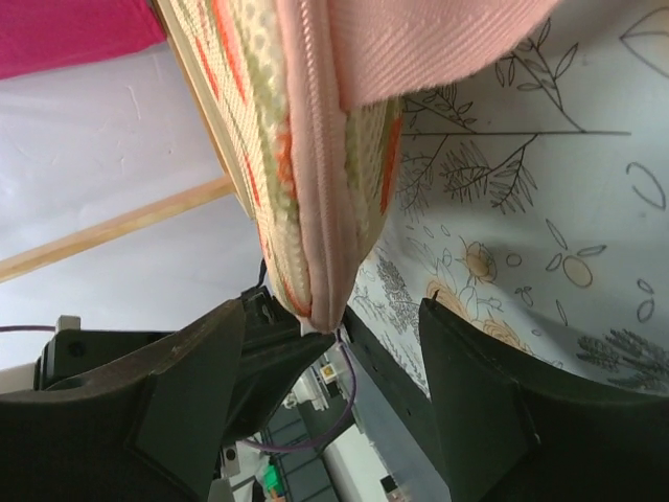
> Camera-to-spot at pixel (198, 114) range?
732 mm
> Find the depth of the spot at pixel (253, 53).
75 mm
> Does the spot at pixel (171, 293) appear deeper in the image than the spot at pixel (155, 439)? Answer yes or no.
yes
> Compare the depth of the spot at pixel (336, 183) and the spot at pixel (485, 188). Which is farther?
the spot at pixel (485, 188)
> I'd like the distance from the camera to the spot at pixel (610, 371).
114 mm
